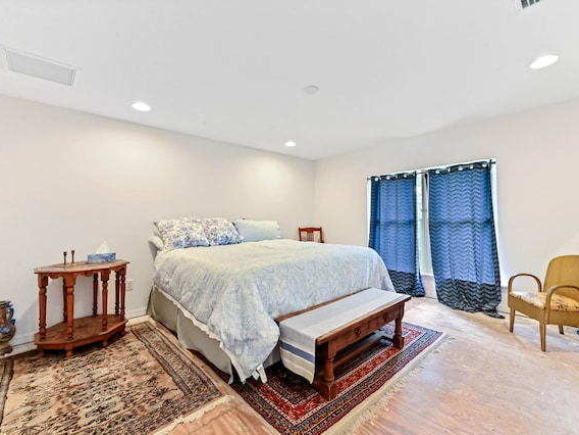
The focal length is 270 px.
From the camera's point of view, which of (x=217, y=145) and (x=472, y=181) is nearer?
(x=472, y=181)

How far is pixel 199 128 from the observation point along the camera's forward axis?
3.44 metres

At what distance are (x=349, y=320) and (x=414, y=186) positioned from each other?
2.66m

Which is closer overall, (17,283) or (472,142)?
(17,283)

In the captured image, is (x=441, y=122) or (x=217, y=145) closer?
(x=441, y=122)

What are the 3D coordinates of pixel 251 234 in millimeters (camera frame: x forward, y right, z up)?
(3770, -519, -233)

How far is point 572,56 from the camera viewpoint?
185cm

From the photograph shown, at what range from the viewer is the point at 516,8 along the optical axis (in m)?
1.42

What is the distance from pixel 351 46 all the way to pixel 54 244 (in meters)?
3.24

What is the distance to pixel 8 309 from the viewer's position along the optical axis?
95.9 inches

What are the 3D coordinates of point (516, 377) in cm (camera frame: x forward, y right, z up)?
(180, 160, -112)

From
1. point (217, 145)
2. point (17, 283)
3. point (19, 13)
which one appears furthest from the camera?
point (217, 145)

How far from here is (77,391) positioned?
183 cm

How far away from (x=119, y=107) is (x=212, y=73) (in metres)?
1.30

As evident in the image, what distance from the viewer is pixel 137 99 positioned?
2638 mm

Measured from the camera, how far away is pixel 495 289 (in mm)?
3007

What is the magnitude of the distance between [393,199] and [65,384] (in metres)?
3.99

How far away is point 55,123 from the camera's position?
2.81 metres

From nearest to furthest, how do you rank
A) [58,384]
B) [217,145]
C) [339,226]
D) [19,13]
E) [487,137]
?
[19,13] → [58,384] → [487,137] → [217,145] → [339,226]

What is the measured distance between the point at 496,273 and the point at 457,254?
46cm

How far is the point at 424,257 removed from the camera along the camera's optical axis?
12.4 feet

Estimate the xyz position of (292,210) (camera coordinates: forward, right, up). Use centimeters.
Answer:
(490, 6, 12)

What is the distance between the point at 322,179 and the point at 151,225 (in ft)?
9.97
